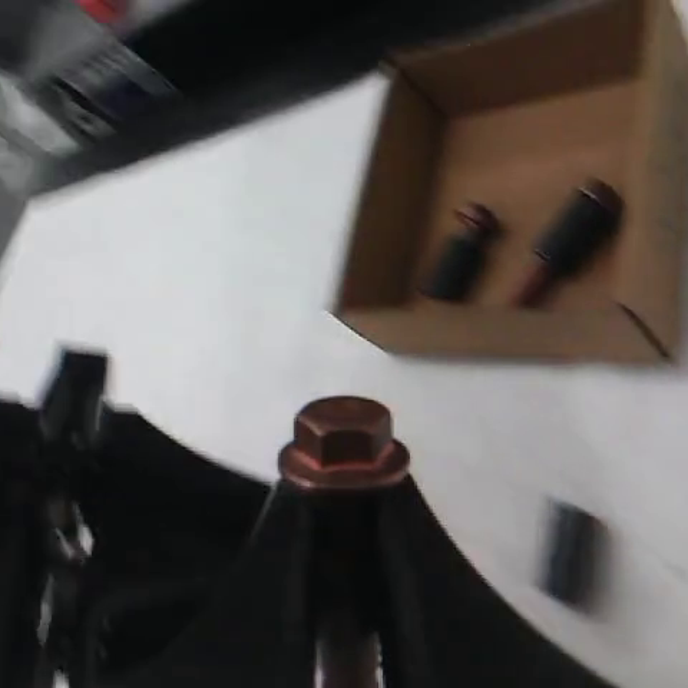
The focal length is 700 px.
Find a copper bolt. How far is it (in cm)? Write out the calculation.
Position in the image: (343, 447)
Edges: (291, 443), (400, 443)
Size in pixels = 400 - 291 = 109 px
True size ≈ 1.6 cm
Depth = focal length × true size / size in pixels = 700 × 1.6 / 109 = 10.3 cm
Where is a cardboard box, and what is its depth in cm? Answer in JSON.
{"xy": [502, 121], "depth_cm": 41.2}
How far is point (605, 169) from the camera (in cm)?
35.1
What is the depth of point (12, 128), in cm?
257.9
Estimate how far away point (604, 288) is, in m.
0.317
